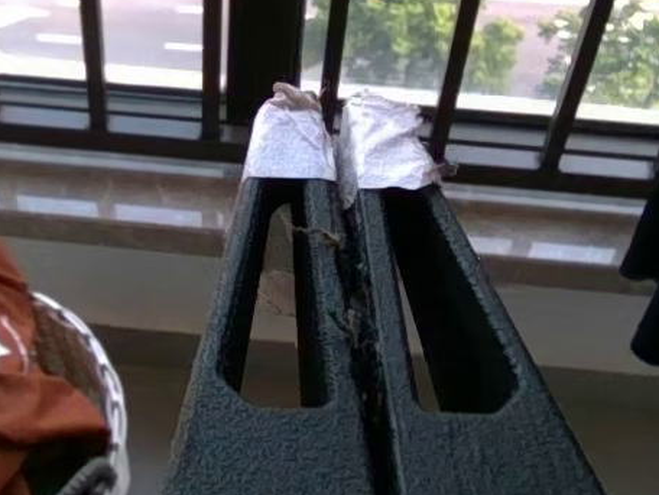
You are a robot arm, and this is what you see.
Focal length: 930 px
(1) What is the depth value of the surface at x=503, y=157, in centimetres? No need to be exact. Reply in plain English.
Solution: The surface at x=503, y=157 sits 107 centimetres from the camera.
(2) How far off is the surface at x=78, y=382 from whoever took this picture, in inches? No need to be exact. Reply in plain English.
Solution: The surface at x=78, y=382 has a depth from the camera of 33 inches.
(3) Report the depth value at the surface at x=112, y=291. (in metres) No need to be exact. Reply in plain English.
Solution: Relative to the camera, the surface at x=112, y=291 sits at a depth of 1.14 metres.
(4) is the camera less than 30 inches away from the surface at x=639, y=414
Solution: no
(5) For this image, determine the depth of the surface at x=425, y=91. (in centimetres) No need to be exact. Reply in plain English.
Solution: Measured from the camera, the surface at x=425, y=91 is 106 centimetres away.
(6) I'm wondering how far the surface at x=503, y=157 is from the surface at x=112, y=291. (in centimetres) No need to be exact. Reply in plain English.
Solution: Going straight from the surface at x=112, y=291 to the surface at x=503, y=157 covers 49 centimetres.
